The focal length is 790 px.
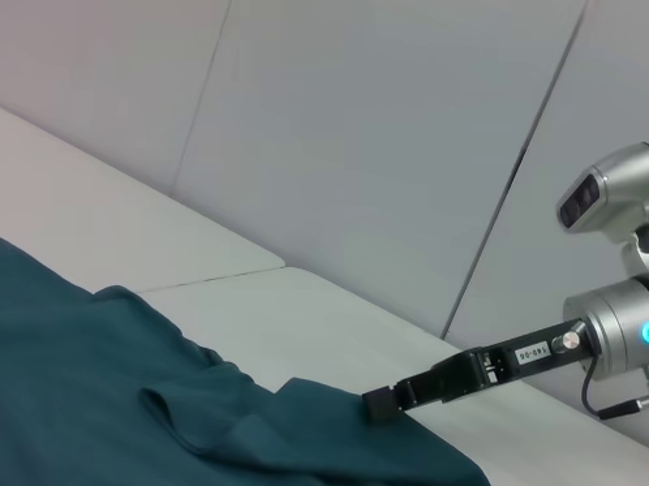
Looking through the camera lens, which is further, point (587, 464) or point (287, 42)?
point (287, 42)

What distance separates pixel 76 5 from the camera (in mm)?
1002

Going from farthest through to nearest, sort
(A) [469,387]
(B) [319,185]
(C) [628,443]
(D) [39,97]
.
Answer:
1. (D) [39,97]
2. (B) [319,185]
3. (C) [628,443]
4. (A) [469,387]

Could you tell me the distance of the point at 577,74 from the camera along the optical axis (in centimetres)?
75.8

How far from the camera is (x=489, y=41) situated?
791 millimetres

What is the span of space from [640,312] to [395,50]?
438 millimetres

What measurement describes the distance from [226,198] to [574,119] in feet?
1.314

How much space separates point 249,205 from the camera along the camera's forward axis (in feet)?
3.040

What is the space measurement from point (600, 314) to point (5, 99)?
0.854 m

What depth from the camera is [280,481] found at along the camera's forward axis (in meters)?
0.445

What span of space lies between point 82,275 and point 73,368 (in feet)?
0.555

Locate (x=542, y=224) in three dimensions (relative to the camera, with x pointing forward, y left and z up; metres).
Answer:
(0.783, -0.215, 0.018)

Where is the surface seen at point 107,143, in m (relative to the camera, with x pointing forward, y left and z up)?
(1.005, 0.271, 0.123)

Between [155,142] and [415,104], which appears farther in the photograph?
[155,142]

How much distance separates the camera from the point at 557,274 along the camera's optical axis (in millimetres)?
780

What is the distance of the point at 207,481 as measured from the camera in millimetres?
424

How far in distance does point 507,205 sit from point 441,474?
0.378m

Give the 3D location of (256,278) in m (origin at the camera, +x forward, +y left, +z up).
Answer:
(0.801, 0.069, -0.036)

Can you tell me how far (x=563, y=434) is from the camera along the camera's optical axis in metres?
0.701

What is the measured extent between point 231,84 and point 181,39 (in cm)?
8.4

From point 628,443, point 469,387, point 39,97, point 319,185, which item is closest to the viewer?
point 469,387

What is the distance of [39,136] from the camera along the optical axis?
39.63 inches

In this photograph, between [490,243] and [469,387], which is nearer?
[469,387]
